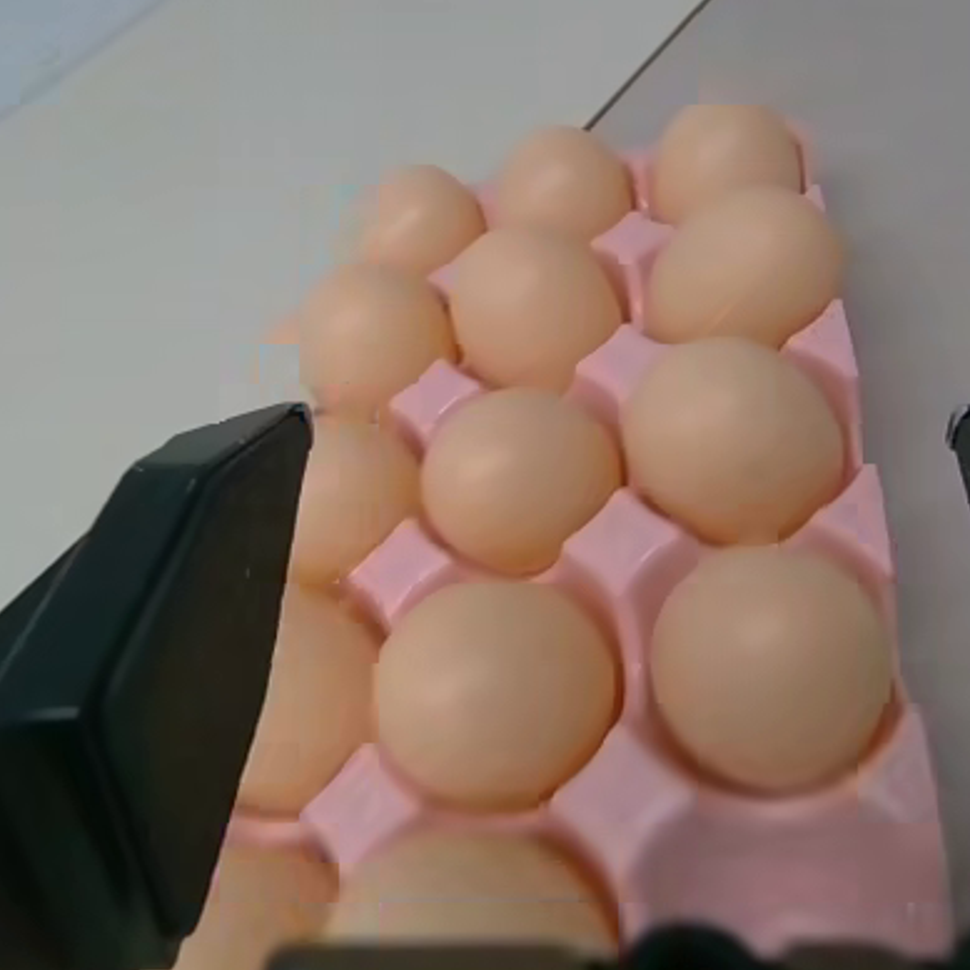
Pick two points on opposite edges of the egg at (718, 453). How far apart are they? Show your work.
Actual span ≈ 4.0 cm
Edge pixels: (663, 510), (800, 372)
Span in pixels = √((800 − 663)² + (510 − 372)²) = 194 px
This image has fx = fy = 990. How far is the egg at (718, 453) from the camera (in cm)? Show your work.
Distance = focal length × actual span ÷ span in pixels = 990 × 4.0 ÷ 194 = 20.4 cm
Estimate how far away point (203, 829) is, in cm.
7.3
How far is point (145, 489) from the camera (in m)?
0.074
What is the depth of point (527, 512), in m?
0.197
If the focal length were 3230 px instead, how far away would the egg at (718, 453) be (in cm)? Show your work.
Distance = focal length × actual span ÷ span in pixels = 3230 × 4.0 ÷ 194 = 66.6 cm
